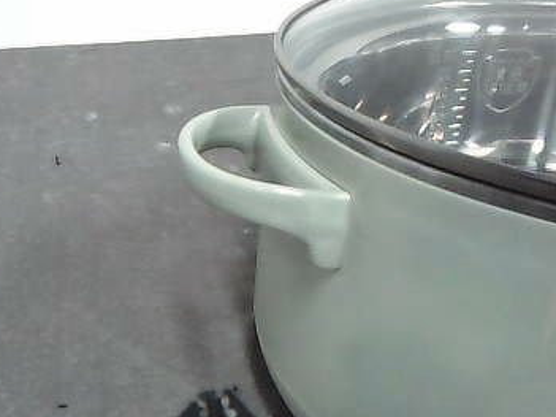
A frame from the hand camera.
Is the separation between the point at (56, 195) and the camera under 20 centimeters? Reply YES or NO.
NO

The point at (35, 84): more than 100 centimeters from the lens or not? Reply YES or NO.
NO

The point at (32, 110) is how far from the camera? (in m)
0.574 meters

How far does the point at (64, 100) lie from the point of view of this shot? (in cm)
59.6 centimeters

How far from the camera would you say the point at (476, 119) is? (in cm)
35.4 centimeters

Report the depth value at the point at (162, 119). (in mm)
562 millimeters

